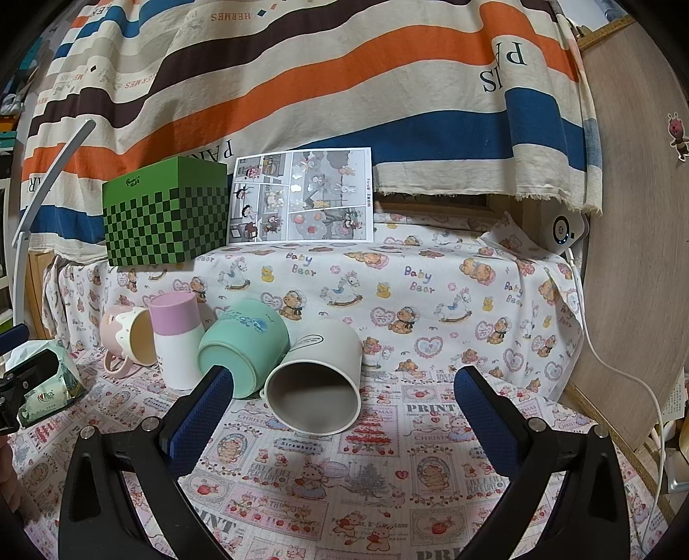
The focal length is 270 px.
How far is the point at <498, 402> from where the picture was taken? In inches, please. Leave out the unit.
2.9
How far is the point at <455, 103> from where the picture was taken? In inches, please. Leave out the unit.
9.7
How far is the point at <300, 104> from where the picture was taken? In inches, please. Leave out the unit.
13.6
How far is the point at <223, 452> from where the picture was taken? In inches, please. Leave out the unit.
7.3
